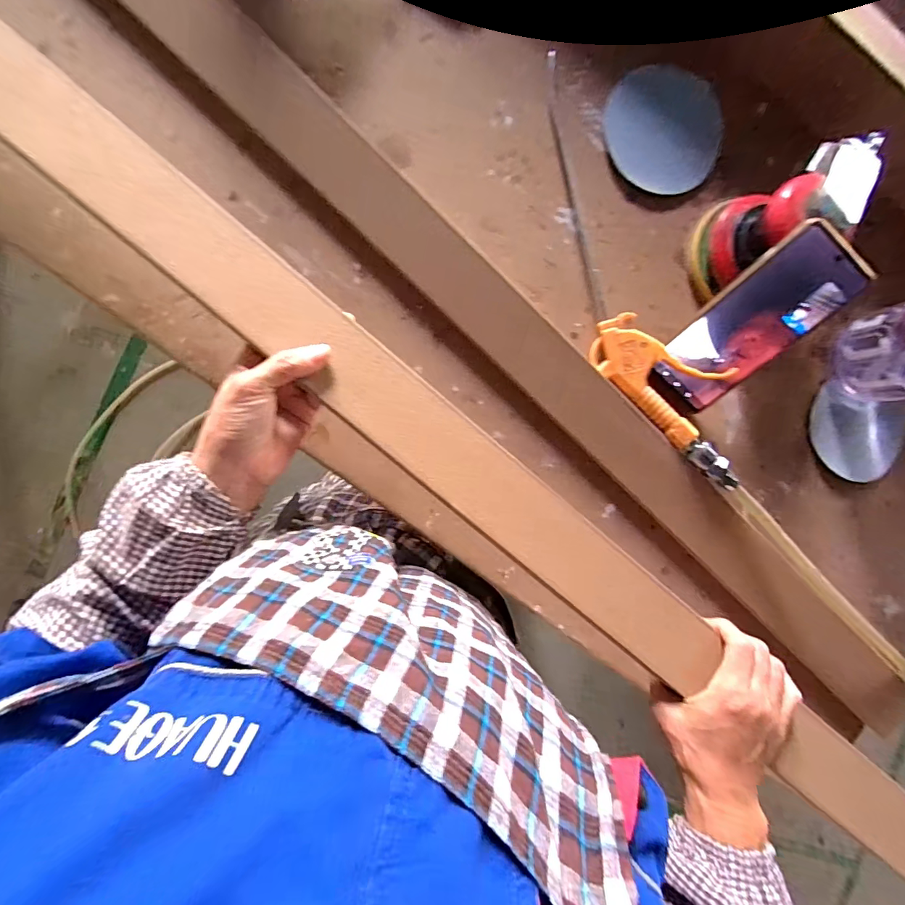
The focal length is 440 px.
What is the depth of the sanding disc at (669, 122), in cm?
42.3
